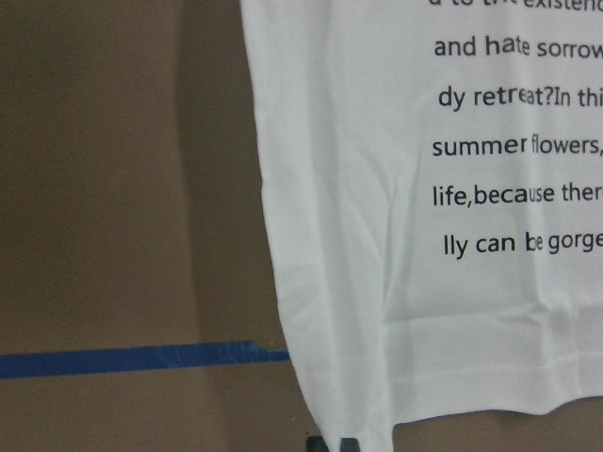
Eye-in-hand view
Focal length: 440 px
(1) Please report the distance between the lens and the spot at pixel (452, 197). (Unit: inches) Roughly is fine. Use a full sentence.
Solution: The range from the camera to the spot at pixel (452, 197) is 8 in.
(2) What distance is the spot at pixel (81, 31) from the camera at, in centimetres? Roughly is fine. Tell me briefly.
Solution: The spot at pixel (81, 31) sits 18 cm from the camera.
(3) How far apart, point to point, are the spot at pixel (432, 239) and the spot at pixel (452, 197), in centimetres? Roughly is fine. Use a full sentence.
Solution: A string stretched from the spot at pixel (432, 239) to the spot at pixel (452, 197) would measure 2 cm.
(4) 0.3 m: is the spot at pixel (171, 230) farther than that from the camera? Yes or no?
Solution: No.
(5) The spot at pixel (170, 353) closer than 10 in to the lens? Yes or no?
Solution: Yes.
